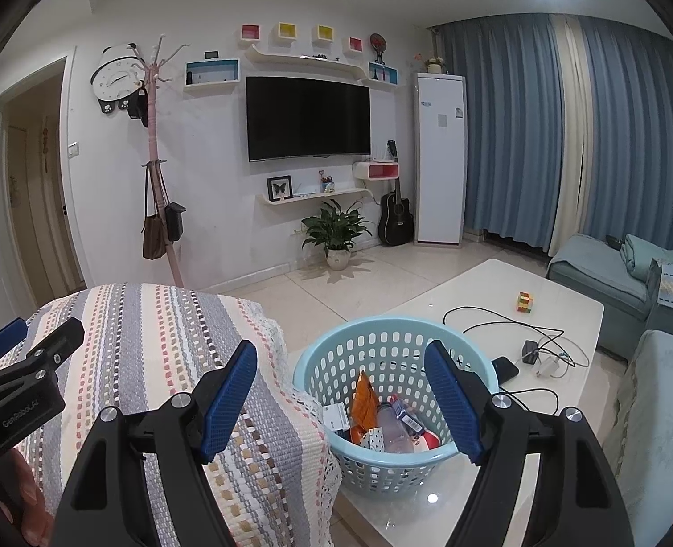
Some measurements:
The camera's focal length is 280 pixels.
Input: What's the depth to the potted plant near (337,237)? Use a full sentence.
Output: The distance from the camera to the potted plant near (337,237) is 1.982m.
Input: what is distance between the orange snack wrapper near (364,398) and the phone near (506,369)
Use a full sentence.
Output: From the orange snack wrapper near (364,398) to the phone near (506,369) it is 0.441m.
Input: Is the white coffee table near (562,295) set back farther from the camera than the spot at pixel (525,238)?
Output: nope
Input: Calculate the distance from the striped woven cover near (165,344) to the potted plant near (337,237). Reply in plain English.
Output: Straight-line distance, the striped woven cover near (165,344) to the potted plant near (337,237): 1.768m.
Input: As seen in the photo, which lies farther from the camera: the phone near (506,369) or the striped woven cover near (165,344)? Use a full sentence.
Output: When the phone near (506,369) and the striped woven cover near (165,344) are compared by camera distance, the farther is the phone.
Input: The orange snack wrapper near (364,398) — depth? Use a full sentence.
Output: Seen from the camera, the orange snack wrapper near (364,398) lies at a depth of 0.411m.
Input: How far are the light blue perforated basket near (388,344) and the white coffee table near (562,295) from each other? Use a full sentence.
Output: The distance of the light blue perforated basket near (388,344) from the white coffee table near (562,295) is about 0.984m.
